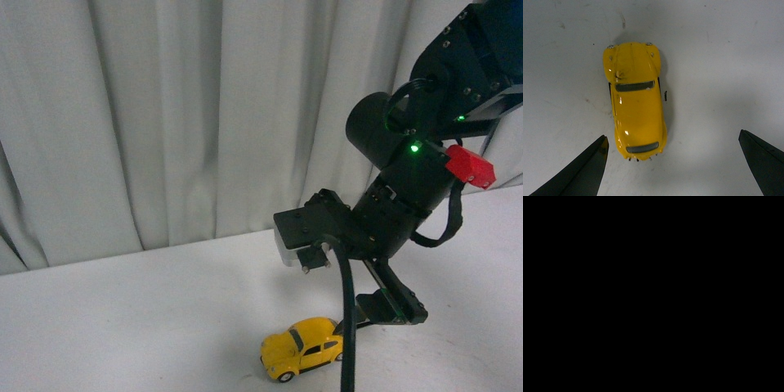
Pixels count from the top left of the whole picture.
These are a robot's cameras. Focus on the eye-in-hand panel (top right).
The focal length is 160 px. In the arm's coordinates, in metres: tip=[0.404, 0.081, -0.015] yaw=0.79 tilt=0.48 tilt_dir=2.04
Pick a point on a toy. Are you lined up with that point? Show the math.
Toy: pixel (635, 100)
Spot straight below the gripper: (658, 126)
Gap right in the image ≈ -0.018 m
Gap up in the image ≈ 0.021 m
Image right, in the arm's axes = (cos(yaw), sin(yaw)) = (cos(0.79), sin(0.79)) = (0.704, 0.710)
Image up, in the arm's axes = (-sin(yaw), cos(yaw)) = (-0.710, 0.704)
Move = gap right × image right + gap up × image up = -0.018 × (0.704, 0.710) + 0.021 × (-0.710, 0.704) = (-0.028, 0.002) m
New position = tip + move = (0.404, 0.081) + (-0.028, 0.002) = (0.376, 0.083) m
Distance to move = √((-0.028)² + 0.002²) = 0.028 m
Lined up (within 0.02 m)? 0.028 ≥ 0.02, so no
